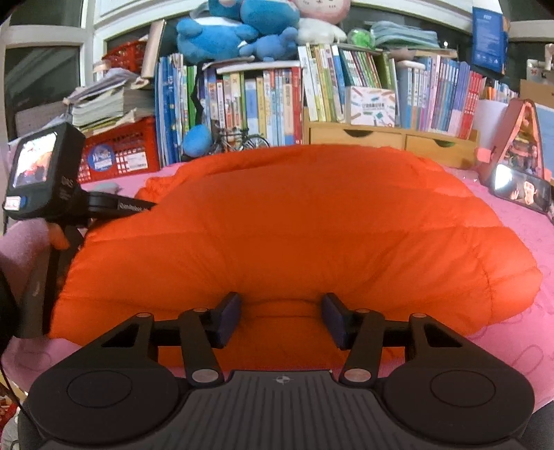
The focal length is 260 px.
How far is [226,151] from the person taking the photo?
0.597 meters

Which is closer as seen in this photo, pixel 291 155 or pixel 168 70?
pixel 291 155

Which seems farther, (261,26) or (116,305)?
(261,26)

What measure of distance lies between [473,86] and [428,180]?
1.904 ft

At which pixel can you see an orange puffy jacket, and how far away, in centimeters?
(294, 224), 18.2 centimeters

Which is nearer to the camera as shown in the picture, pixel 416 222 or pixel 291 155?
pixel 416 222

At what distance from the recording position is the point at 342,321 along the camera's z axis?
99mm

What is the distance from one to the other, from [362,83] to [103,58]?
2.270 ft

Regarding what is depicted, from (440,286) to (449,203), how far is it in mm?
93

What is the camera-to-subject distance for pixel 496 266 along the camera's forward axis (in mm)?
149

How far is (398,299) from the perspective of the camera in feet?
0.493

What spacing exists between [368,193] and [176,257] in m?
0.154

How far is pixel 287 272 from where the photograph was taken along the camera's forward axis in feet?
0.525

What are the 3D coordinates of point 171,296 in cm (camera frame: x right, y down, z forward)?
(-7.0, 3.7, 15.2)

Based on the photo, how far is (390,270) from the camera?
159 mm

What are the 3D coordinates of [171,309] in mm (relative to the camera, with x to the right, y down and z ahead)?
(-70, 44, 148)

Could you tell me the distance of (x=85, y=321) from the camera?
13.9 centimetres

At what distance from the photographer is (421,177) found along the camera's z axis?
8.99 inches
